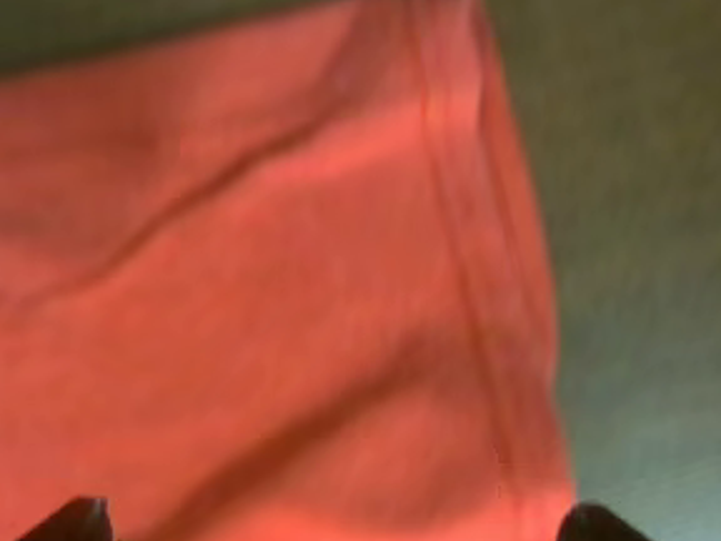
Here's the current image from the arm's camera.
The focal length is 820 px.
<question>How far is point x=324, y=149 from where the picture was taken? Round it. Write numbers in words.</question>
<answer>eight inches</answer>
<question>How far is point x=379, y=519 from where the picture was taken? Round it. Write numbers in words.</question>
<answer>eight inches</answer>
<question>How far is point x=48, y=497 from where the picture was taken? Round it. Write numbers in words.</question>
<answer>eight inches</answer>
